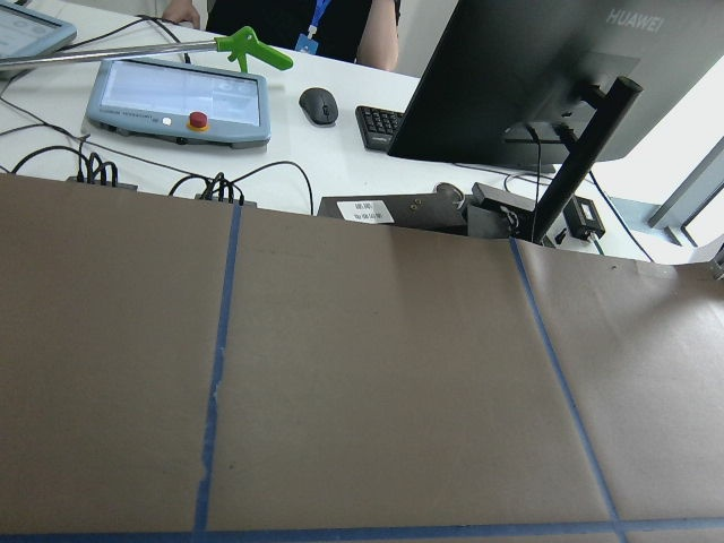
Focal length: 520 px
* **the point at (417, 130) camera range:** 29.6 inches
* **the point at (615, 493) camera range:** 21.5 inches
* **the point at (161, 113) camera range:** 34.7 inches
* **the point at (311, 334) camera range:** 22.6 inches
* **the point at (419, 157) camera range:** 31.5 inches
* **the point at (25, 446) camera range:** 16.6 inches
